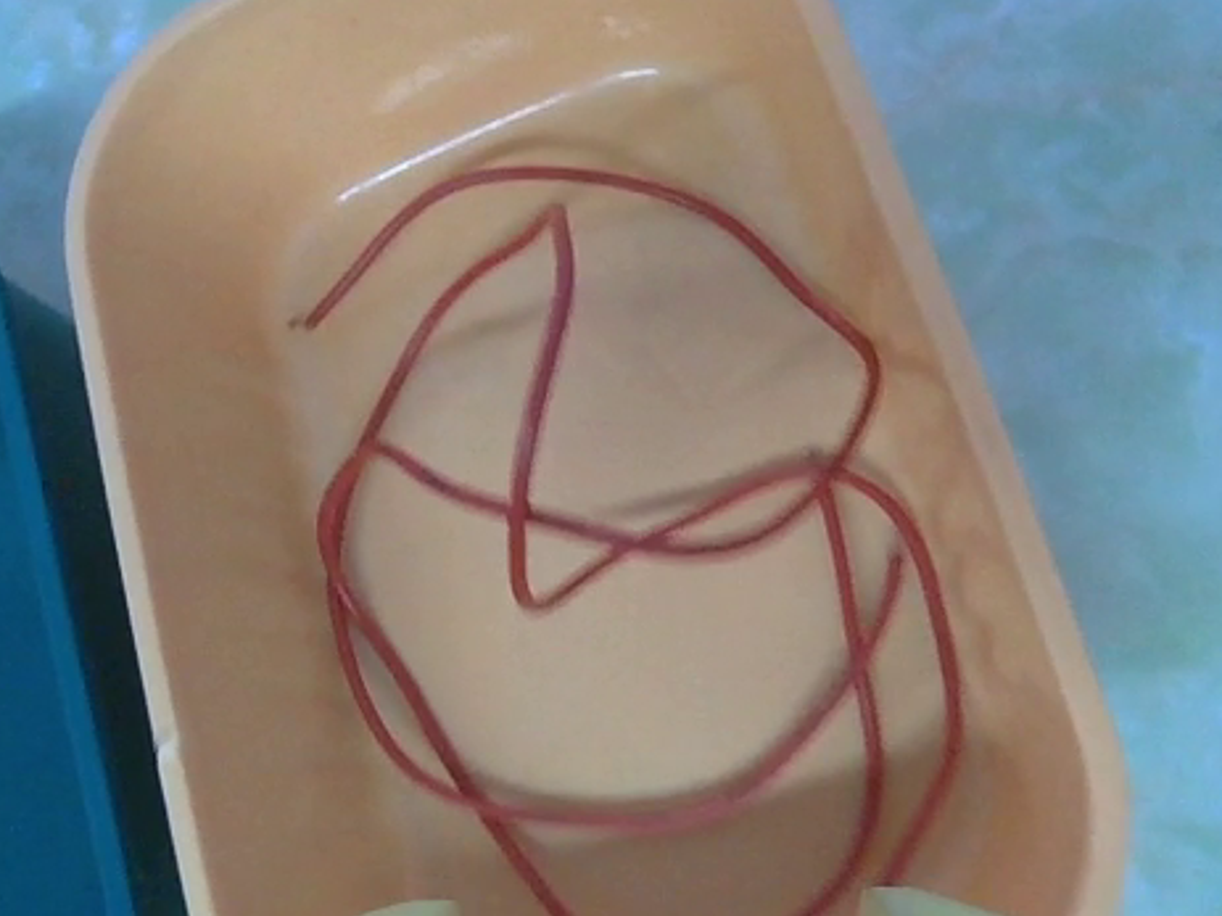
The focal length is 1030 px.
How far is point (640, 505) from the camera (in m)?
0.245
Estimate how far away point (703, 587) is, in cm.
23.8
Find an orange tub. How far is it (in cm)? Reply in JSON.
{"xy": [988, 516], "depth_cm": 17.0}
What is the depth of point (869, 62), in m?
0.252
